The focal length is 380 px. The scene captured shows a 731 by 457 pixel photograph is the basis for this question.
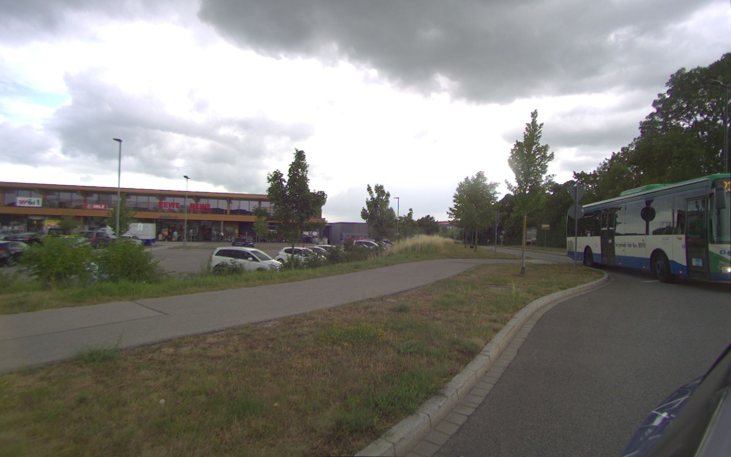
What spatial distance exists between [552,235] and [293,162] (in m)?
51.2

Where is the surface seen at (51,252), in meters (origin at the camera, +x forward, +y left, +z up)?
(10.90, 8.90, -0.78)

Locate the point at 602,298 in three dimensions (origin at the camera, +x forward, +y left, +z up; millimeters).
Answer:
(8327, -5322, -1575)

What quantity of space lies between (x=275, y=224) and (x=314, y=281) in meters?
8.34

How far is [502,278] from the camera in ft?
35.7

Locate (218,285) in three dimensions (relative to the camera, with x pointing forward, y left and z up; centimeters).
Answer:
(900, 338, -140)

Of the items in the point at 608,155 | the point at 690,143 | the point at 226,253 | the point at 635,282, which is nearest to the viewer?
the point at 635,282

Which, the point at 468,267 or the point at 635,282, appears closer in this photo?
the point at 635,282

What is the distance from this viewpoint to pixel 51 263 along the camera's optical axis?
35.8ft

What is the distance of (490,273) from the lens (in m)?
12.3

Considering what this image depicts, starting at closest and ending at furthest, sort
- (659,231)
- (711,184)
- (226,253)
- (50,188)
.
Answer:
(711,184), (659,231), (226,253), (50,188)

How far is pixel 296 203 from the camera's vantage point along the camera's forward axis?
56.4 feet

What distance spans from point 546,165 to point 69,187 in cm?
7097

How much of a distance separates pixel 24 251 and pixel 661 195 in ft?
65.2

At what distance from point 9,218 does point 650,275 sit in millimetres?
73373

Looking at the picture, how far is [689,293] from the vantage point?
9054mm

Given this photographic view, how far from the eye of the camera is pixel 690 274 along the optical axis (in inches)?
429

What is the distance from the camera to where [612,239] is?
15642 mm

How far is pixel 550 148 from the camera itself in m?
12.3

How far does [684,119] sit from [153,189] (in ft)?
227

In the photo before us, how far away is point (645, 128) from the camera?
3500cm

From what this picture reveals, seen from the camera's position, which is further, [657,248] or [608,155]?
[608,155]

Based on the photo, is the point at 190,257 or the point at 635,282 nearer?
the point at 635,282
